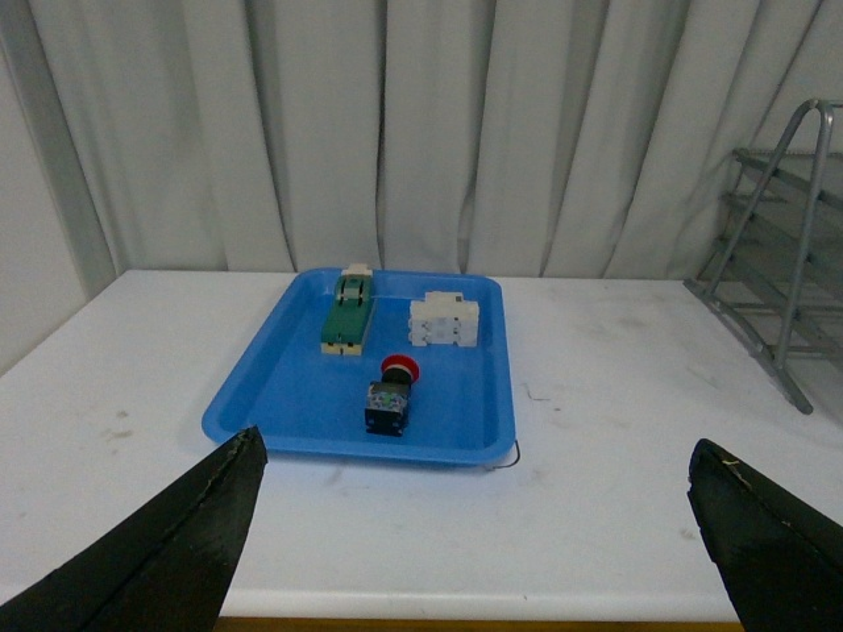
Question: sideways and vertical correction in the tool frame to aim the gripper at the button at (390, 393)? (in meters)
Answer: Move the gripper 0.04 m left and 0.22 m down.

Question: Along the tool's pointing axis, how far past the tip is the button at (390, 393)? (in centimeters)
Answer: The button at (390, 393) is 30 cm ahead.

